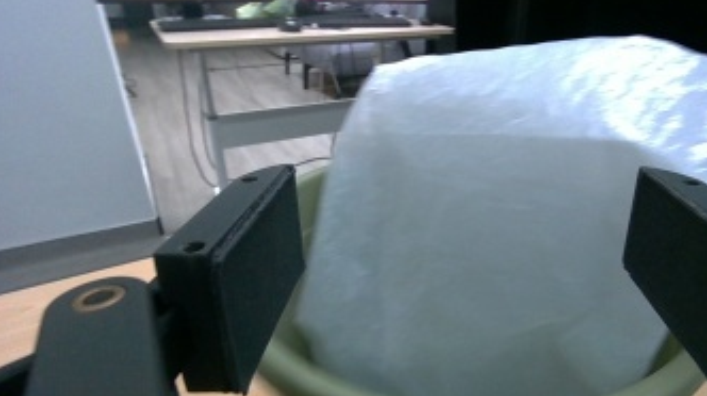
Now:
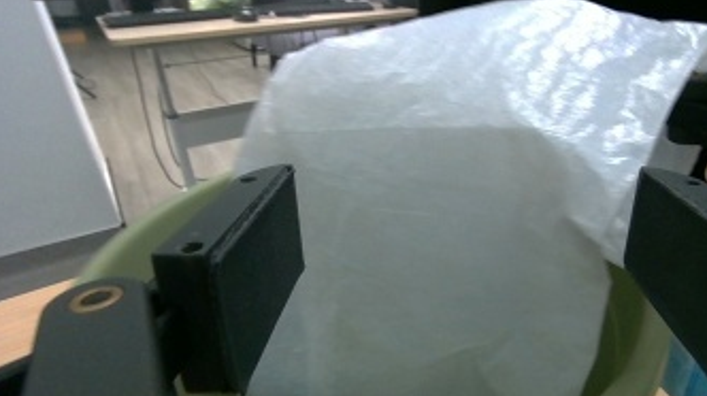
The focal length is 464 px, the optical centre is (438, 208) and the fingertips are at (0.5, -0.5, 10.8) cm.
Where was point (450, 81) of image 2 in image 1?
[550, 100]
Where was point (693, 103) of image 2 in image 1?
out of view
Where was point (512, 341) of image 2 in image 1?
[588, 317]
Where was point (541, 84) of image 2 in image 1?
[634, 107]
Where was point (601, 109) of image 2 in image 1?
[686, 130]
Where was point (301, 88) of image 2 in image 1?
[404, 97]
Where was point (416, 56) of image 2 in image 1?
[518, 77]
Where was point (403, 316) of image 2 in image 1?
[491, 293]
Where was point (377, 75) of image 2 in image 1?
[482, 91]
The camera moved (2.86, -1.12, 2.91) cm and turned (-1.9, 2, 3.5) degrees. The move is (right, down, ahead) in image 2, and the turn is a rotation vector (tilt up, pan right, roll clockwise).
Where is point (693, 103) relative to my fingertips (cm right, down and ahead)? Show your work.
Same point in image 1: out of view, so can't triangulate
Depth ≈ 13.9 cm
Right of the camera = (x − centre x) × depth ÷ focal length = (693 − 438) × 13.9 ÷ 464 = 7.6 cm
Down from the camera = (y − centre y) × depth ÷ focal length = (103 − 208) × 13.9 ÷ 464 = -3.1 cm
From the fingertips = (right, down, depth) − fingertips = (7.6, -3.1, 13.9) − (0.5, -0.5, 10.8) = (7.1, -2.6, 3.1) cm
Between the fingers? no
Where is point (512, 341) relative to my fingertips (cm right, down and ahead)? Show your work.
Same point in image 1: (588, 317)
Lens distortion: small
Corrected for the turn = (588, 317) rotated by (1.9, -2, -3.5) degrees = (575, 291)
Disparity in x = 575 − 512 = 63 px
Pixels from centre = 575 − 438 = 137 px
Depth = (focal length × move right − pixels from centre × move ahead) ÷ disparity = (464 × 2.86 − 137 × 2.91) ÷ 63 = (1327.04 − 398.67) ÷ 63 = 928.37 ÷ 63 = 14.7 cm
Right of the camera = (x − centre x) × depth ÷ focal length = (512 − 438) × 14.7 ÷ 464 = 2.3 cm
Down from the camera = (y − centre y) × depth ÷ focal length = (341 − 208) × 14.7 ÷ 464 = 4.2 cm
From the fingertips = (right, down, depth) − fingertips = (2.3, 4.2, 14.7) − (0.5, -0.5, 10.8) = (1.8, 4.7, 3.9) cm
Between the fingers? no
